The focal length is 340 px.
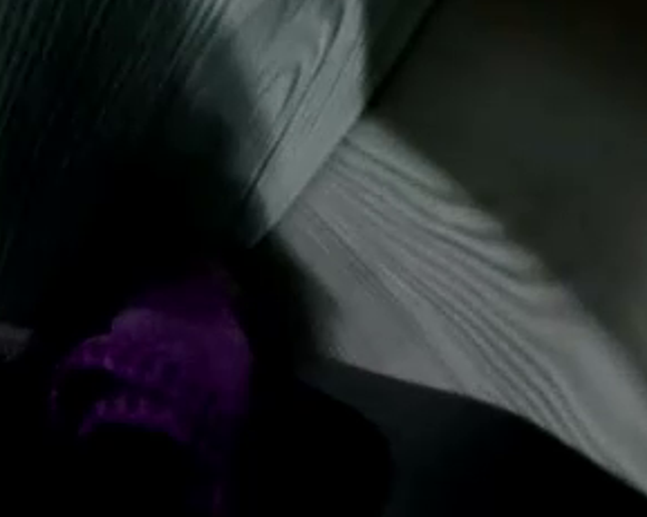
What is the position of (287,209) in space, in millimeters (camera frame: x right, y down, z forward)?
(-13, -18, 126)

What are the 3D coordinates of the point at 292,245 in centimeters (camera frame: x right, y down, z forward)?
(-1.1, -0.5, 13.0)

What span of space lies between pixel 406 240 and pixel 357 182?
2.4 cm

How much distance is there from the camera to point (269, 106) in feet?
0.254

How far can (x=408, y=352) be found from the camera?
4.53 inches

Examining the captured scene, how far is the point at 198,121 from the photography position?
0.067 metres

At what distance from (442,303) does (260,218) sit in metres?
0.064

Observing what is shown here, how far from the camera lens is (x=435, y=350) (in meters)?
0.111

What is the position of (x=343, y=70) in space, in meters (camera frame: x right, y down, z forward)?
(0.008, -0.050, 0.086)

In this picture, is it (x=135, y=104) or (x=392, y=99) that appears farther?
(x=392, y=99)

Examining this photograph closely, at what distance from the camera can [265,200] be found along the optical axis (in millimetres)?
111

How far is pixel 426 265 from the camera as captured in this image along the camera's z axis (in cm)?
11.0

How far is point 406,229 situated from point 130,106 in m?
0.088

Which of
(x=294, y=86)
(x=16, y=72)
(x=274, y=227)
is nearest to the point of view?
(x=16, y=72)

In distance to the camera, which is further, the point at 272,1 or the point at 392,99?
the point at 392,99

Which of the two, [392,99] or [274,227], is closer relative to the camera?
[392,99]

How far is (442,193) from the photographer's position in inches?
4.14

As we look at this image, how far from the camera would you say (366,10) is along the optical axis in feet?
0.240

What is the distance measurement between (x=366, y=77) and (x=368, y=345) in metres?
0.085

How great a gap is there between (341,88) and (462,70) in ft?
0.126

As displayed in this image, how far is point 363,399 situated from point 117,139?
0.371ft

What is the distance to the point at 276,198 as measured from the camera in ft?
0.374

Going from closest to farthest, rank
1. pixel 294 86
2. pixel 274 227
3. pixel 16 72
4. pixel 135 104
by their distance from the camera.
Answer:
pixel 16 72 → pixel 135 104 → pixel 294 86 → pixel 274 227
